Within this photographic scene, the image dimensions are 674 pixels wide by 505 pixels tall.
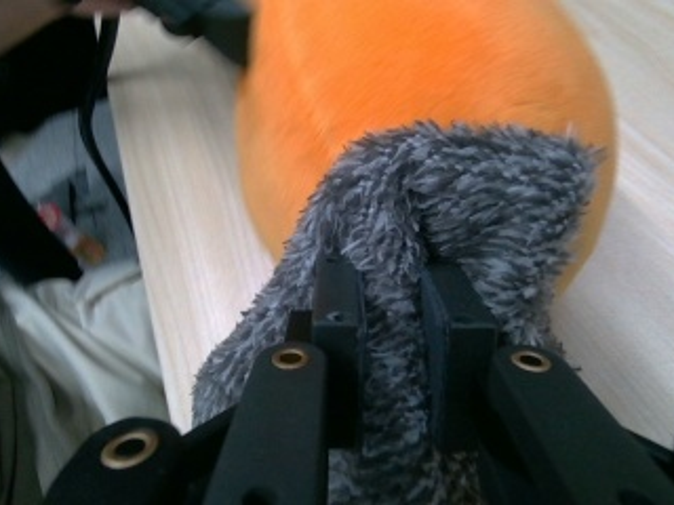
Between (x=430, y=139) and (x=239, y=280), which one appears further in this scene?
(x=239, y=280)

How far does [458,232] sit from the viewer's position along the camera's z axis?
0.093 m

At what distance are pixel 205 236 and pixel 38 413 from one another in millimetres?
169

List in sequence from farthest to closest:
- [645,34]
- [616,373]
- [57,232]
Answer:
[57,232]
[645,34]
[616,373]

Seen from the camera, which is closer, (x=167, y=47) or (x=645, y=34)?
(x=645, y=34)

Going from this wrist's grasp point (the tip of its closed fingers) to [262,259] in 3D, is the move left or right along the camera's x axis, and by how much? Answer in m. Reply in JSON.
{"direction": "left", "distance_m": 0.044}

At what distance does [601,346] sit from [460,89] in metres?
0.104

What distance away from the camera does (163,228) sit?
0.786 feet

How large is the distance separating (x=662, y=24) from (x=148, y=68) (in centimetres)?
31.3

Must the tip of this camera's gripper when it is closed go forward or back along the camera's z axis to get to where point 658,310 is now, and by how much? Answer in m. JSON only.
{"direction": "forward", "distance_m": 0.042}

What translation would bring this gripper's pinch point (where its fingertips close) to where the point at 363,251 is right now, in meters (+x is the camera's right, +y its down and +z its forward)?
(-0.004, -0.007, -0.020)

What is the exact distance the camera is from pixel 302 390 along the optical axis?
0.203ft

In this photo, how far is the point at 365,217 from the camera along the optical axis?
9.3cm

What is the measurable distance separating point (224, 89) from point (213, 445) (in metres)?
0.264

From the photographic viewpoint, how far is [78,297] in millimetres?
364

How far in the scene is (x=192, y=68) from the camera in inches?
12.30

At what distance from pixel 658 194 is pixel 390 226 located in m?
0.143

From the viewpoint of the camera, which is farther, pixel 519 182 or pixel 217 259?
pixel 217 259

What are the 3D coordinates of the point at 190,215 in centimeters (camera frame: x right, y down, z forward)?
(-7.6, -1.9, 23.9)

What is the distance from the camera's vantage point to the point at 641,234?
0.169m

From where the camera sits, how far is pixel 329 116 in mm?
113

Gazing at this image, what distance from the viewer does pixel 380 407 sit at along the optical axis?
8.1 cm

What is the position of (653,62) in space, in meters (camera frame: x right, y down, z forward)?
(0.145, -0.087, 0.208)

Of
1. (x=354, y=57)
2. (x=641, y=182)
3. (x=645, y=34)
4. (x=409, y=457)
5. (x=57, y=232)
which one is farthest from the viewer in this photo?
(x=57, y=232)

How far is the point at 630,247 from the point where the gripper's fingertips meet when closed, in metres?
0.114

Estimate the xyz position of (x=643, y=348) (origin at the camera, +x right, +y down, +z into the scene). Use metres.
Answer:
(0.101, 0.032, 0.150)

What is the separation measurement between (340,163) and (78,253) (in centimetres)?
122.4
